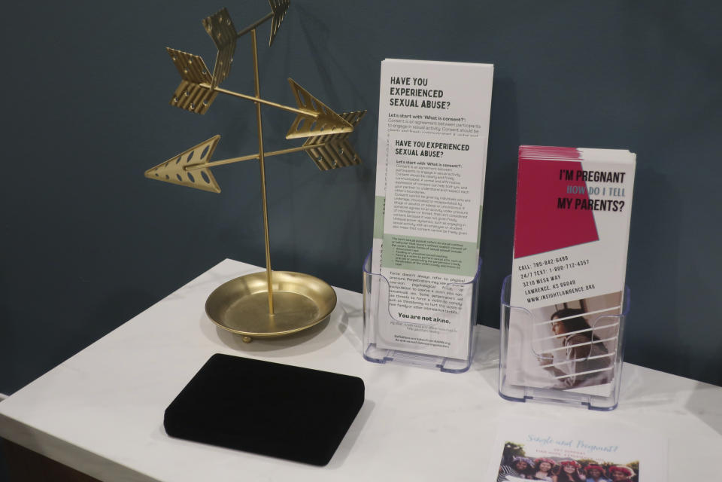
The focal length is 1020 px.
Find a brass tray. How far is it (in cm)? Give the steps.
Pixel: (253, 304)
Endpoints: (205, 310), (335, 298)
Apparent span = sqrt((335 - 205)^2 + (310 - 298)^2) = 131 px
Physical span ≈ 13.5 cm
Depth = focal length * physical span / apparent span = 1020 * 13.5 / 131 = 105.1 cm
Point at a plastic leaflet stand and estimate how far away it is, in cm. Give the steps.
Pixel: (545, 358)
Endpoints: (500, 350), (620, 365)
Apparent span = sqrt((620 - 500)^2 + (365 - 350)^2) = 121 px
Physical span ≈ 11.0 cm
Depth = focal length * physical span / apparent span = 1020 * 11.0 / 121 = 92.7 cm
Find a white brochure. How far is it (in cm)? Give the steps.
Pixel: (430, 202)
Endpoints: (423, 353), (435, 62)
Apparent span = sqrt((435 - 423)^2 + (353 - 62)^2) = 291 px
Physical span ≈ 27.0 cm
Depth = focal length * physical span / apparent span = 1020 * 27.0 / 291 = 94.6 cm
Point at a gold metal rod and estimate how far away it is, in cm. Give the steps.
Pixel: (262, 166)
Endpoints: (255, 28), (271, 313)
Apparent span = sqrt((271 - 255)^2 + (313 - 28)^2) = 285 px
Physical span ≈ 27.4 cm
Depth = focal length * physical span / apparent span = 1020 * 27.4 / 285 = 98.1 cm
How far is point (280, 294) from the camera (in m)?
1.086
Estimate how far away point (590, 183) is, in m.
0.868
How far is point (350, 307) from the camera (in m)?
1.078
